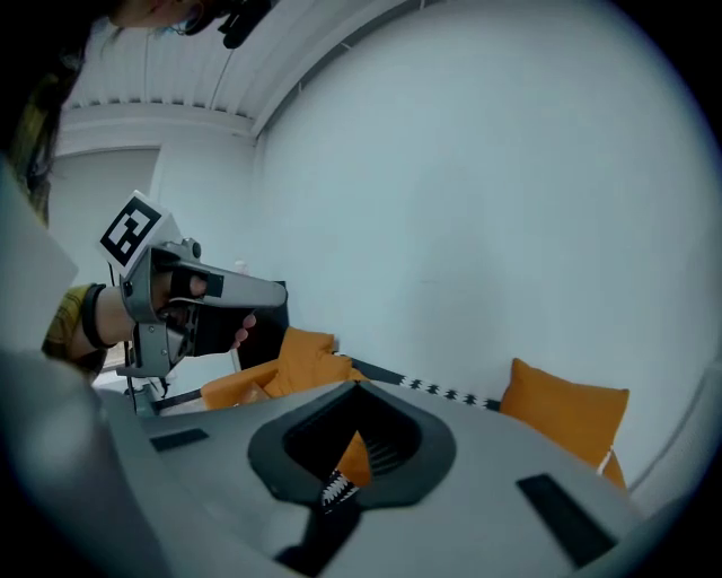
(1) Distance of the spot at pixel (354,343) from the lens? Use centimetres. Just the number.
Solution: 77.3
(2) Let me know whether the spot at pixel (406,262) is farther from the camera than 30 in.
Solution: Nope.
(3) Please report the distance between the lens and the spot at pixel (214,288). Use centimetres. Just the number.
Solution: 11.3
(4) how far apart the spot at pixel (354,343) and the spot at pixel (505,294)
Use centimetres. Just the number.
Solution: 62.0
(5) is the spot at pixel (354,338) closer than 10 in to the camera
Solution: Nope.
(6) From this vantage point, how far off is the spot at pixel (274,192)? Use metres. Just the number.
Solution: 1.199
